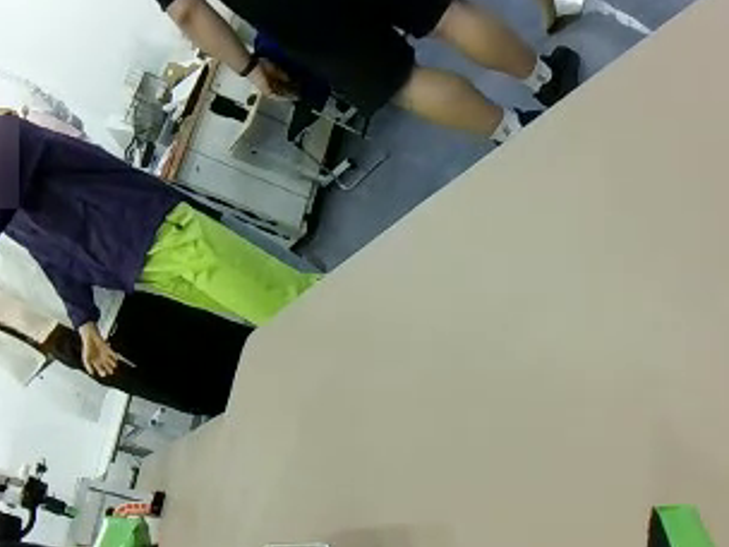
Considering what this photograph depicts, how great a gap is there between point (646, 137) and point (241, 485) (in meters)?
0.72

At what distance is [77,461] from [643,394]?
15.177 ft

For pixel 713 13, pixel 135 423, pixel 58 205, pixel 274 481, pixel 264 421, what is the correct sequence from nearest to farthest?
pixel 713 13
pixel 274 481
pixel 264 421
pixel 58 205
pixel 135 423

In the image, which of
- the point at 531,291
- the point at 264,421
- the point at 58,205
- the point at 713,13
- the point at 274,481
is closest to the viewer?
the point at 713,13

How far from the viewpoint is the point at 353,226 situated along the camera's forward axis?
3.76 metres

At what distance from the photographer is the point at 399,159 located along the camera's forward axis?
3554mm

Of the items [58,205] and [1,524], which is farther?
[58,205]

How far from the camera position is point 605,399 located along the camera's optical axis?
1.553 ft

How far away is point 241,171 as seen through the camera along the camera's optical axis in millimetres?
4150

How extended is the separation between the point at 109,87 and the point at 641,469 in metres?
4.73

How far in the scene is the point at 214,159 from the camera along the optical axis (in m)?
4.11

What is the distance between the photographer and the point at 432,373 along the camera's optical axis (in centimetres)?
68.9

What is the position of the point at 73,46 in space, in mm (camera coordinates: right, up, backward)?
(-1621, 1259, -4539)

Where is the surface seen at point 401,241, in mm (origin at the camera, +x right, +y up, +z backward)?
(37, 32, -860)

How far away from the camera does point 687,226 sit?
0.46 metres

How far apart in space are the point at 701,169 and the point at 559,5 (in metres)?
2.08

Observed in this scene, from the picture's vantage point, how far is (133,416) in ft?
12.54

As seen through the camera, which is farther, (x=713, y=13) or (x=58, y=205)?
(x=58, y=205)

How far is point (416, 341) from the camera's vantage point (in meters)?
0.74

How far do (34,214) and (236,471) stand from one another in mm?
1254

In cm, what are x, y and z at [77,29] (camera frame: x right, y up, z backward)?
(-157.4, 133.4, -446.8)

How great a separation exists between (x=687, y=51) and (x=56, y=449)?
4.63 metres
